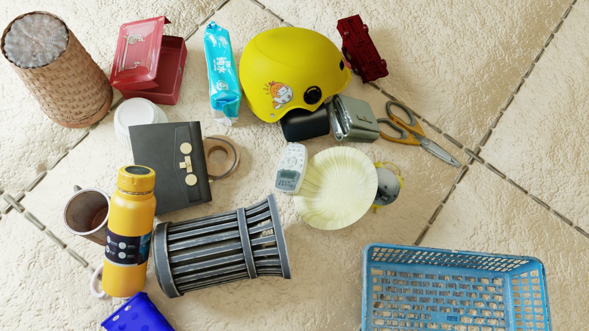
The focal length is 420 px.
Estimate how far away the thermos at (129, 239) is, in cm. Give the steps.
Edges: (138, 164), (119, 297)
Real size parallel to the image plane ≈ 24.0 cm
Size in pixels = sqrt((138 - 119)^2 + (297 - 164)^2) = 134 px
Depth = focal length * real size / size in pixels = 420 * 24.0 / 134 = 75.2 cm
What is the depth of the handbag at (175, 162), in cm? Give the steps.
Edges: (161, 123), (180, 209)
Real size parallel to the image plane ≈ 17.8 cm
Size in pixels = sqrt((180 - 161)^2 + (209 - 123)^2) = 88 px
Depth = focal length * real size / size in pixels = 420 * 17.8 / 88 = 85.0 cm
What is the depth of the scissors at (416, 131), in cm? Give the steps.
Edges: (378, 122), (460, 163)
Real size parallel to the image plane ≈ 21.1 cm
Size in pixels = sqrt((460 - 378)^2 + (163 - 122)^2) = 92 px
Depth = focal length * real size / size in pixels = 420 * 21.1 / 92 = 96.3 cm
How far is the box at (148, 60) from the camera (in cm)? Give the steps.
Edges: (159, 16), (159, 104)
Real size parallel to the image plane ≈ 19.5 cm
Size in pixels = 104 - 16 = 88 px
Depth = focal length * real size / size in pixels = 420 * 19.5 / 88 = 93.1 cm
